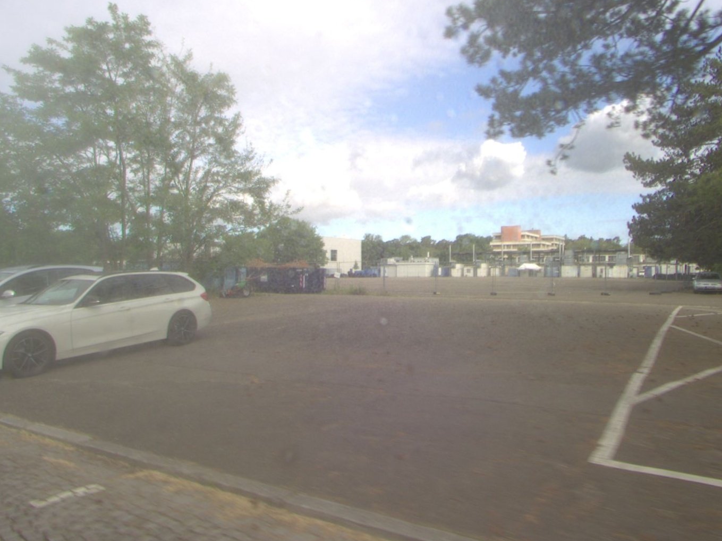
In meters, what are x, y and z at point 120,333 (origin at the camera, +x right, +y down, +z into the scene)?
(-4.12, 1.04, 8.99)

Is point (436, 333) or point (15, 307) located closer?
point (15, 307)

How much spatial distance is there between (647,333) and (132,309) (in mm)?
9883

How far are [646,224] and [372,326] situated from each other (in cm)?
3635

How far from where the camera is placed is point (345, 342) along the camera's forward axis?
9.97 m

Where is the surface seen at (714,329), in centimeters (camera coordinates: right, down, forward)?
(754, 123, 1106)

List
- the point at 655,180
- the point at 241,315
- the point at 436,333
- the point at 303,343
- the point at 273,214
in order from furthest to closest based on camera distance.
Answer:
the point at 655,180
the point at 273,214
the point at 241,315
the point at 436,333
the point at 303,343

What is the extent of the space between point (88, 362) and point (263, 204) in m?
12.9

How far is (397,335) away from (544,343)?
9.44 ft

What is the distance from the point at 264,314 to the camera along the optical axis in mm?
15206

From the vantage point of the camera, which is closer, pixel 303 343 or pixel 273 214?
pixel 303 343

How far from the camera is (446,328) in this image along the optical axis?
37.9ft

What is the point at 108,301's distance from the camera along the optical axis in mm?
8807

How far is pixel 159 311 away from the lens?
31.7 feet

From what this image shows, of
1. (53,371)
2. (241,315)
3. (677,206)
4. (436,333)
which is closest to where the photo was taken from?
(53,371)

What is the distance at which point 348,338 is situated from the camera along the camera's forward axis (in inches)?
412

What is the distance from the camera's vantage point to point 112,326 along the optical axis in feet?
29.1

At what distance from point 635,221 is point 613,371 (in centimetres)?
3909

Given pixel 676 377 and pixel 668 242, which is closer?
pixel 676 377

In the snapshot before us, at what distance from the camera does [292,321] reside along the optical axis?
523 inches

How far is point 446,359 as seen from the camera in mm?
8266

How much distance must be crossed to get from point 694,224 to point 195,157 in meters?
36.3

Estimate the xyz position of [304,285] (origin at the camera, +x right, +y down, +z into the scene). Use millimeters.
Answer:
(-3418, 874, 31732)
